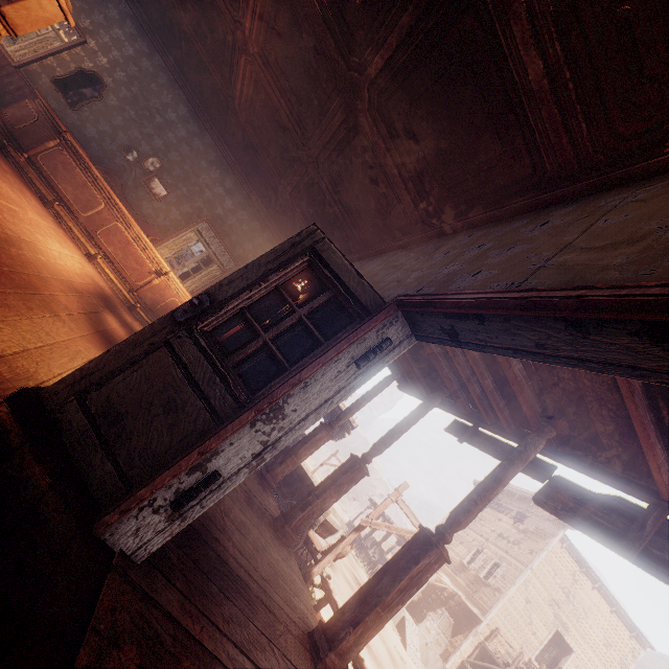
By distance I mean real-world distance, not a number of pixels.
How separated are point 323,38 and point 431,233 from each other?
254cm

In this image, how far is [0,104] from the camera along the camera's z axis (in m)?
7.30

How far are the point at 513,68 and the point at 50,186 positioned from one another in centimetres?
678

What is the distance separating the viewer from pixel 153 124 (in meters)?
8.36

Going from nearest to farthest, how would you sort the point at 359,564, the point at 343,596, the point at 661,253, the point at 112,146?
the point at 661,253 < the point at 112,146 < the point at 343,596 < the point at 359,564

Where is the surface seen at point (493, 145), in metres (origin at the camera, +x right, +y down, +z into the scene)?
(1.41, -1.67, 2.95)

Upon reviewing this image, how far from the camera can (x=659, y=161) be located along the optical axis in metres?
1.99

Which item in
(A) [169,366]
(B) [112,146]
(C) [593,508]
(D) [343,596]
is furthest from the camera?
(D) [343,596]

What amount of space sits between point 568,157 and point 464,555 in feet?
93.3

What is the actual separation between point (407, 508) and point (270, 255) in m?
6.98

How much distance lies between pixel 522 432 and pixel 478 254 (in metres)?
3.62

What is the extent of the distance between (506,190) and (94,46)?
1016 cm

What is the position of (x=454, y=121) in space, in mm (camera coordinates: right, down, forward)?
(1118, -1987, 3125)

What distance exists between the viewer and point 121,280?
19.7 ft

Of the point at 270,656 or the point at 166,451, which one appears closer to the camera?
the point at 166,451

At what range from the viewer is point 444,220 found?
3.98 meters

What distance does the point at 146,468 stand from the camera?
200 cm

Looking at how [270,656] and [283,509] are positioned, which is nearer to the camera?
[270,656]

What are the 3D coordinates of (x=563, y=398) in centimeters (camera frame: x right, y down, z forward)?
(271, 76, 395)

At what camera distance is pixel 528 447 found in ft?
13.4

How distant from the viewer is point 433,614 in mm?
18969

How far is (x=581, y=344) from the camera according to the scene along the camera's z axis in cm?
127

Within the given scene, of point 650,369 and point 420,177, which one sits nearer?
point 650,369
